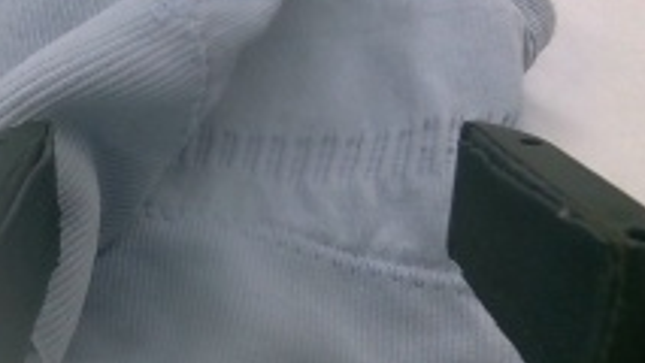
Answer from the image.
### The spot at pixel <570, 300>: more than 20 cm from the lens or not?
no

